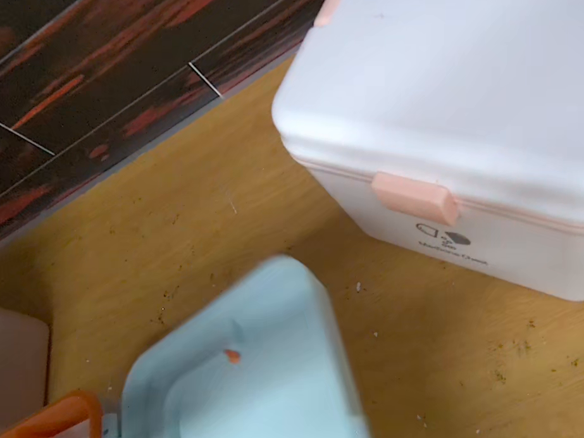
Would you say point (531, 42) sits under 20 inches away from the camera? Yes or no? yes
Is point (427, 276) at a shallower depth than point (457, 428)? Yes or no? no
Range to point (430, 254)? approximately 13.0 inches
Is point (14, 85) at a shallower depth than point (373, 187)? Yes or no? no
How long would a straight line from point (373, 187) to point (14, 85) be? approximately 19.8 inches
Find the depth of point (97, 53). approximately 22.2 inches
